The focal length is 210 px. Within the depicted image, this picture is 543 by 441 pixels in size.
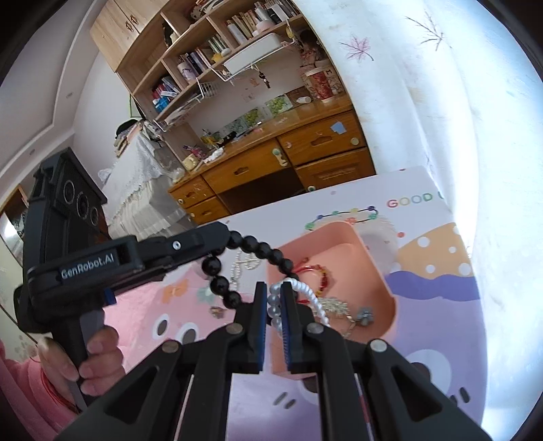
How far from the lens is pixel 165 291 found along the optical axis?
476mm

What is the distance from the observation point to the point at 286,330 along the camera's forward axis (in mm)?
80

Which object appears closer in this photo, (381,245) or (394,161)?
(381,245)

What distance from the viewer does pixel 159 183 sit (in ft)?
4.160

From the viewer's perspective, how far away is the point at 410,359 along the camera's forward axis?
143 mm

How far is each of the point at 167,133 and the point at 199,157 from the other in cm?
30.6

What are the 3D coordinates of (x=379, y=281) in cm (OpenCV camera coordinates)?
(11.2, 5.0, 19.4)

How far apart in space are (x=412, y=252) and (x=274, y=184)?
3.629ft

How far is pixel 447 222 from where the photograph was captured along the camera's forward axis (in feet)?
0.704

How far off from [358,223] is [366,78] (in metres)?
0.290

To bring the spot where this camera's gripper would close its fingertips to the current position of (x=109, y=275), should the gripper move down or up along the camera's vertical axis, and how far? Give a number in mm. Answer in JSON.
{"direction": "up", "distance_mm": 17}

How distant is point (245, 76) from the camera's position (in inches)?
40.47

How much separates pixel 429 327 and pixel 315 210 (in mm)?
290

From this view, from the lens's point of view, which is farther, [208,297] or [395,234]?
[208,297]

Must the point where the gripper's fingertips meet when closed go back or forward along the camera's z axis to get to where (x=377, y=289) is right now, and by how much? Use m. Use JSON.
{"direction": "forward", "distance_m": 0.080}

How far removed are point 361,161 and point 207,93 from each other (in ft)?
2.991

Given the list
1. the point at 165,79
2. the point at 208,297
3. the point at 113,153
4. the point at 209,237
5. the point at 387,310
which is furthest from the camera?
the point at 113,153

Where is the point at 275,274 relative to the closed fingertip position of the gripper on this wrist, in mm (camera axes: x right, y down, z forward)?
(3, 20, 151)

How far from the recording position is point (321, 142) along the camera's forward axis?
0.750 meters

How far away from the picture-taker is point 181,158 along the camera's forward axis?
1.310m

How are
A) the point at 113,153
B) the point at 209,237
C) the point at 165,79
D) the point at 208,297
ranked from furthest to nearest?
the point at 113,153
the point at 165,79
the point at 208,297
the point at 209,237

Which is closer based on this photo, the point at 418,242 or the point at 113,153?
the point at 418,242

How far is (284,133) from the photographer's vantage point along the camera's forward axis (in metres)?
0.763

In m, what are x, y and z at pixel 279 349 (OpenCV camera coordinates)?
(0.008, 0.123, 0.196)

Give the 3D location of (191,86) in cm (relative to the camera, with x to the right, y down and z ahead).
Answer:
(-46.1, -83.3, 89.2)

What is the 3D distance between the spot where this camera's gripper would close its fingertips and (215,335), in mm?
63

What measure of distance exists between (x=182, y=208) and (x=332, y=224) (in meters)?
1.240
